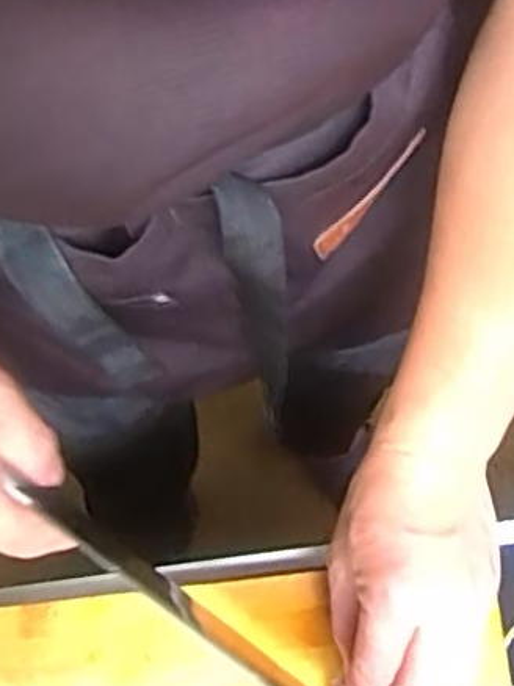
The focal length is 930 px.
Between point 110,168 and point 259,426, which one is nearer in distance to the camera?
point 110,168

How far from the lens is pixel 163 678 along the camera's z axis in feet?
1.56

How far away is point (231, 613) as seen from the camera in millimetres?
477

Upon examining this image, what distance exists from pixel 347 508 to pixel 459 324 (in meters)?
0.10

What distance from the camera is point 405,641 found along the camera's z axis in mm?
398

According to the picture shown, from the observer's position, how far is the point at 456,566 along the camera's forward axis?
40.1 cm

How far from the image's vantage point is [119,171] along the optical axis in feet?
0.89

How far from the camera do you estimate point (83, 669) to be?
48.0 cm

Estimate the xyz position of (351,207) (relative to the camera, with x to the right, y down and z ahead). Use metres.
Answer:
(0.041, -0.058, 0.397)

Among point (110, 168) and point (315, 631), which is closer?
point (110, 168)

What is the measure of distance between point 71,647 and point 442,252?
0.28 meters

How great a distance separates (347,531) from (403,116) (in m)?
0.19

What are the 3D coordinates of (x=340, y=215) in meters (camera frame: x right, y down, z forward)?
(0.036, -0.054, 0.396)

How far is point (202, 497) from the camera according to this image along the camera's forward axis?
47.98 inches

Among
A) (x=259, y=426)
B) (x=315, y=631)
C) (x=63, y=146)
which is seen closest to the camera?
(x=63, y=146)

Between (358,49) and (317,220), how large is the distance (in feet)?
0.45

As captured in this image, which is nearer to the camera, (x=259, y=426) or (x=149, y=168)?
(x=149, y=168)

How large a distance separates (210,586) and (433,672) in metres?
0.13

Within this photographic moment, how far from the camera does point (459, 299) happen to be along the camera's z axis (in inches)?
15.07

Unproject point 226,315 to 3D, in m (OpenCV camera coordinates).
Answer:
(-0.014, -0.013, 0.460)

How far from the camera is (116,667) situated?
0.48 metres

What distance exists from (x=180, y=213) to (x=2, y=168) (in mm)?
109

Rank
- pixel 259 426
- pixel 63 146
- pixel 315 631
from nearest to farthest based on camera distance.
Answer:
pixel 63 146 → pixel 315 631 → pixel 259 426
